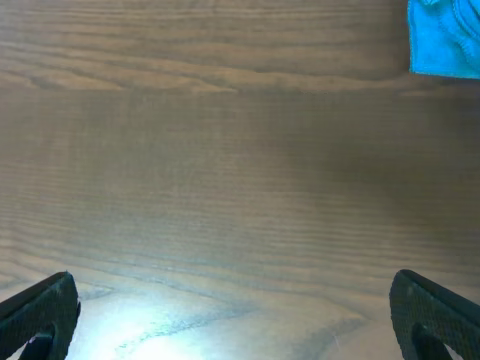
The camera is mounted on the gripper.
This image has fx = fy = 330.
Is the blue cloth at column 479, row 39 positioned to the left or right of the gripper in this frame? Confirmed: right.
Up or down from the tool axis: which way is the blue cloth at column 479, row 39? You'd move up.
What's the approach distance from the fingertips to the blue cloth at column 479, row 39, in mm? Something like 203 mm.
